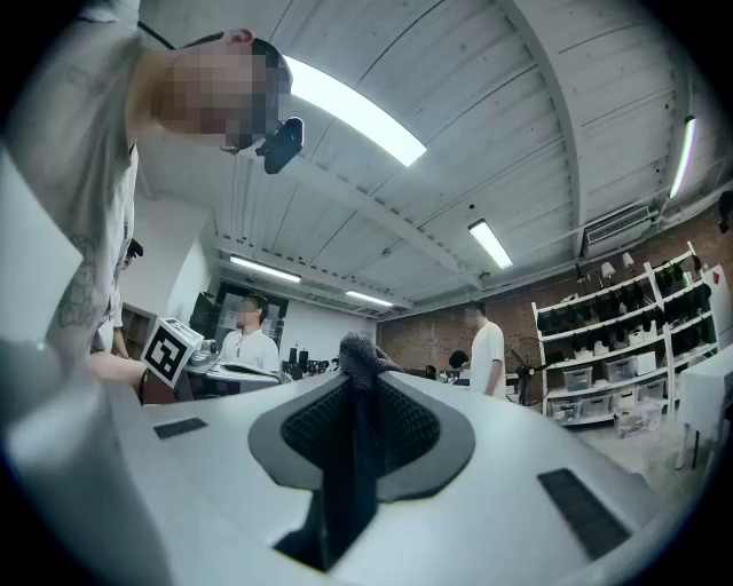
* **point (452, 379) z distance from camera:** 3.1 metres
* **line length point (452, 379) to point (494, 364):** 2.3 metres
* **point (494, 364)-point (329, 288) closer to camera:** Point (494, 364)
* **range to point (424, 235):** 2.3 metres
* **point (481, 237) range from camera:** 1.7 metres
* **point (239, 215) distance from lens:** 2.1 metres
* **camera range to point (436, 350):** 3.9 metres
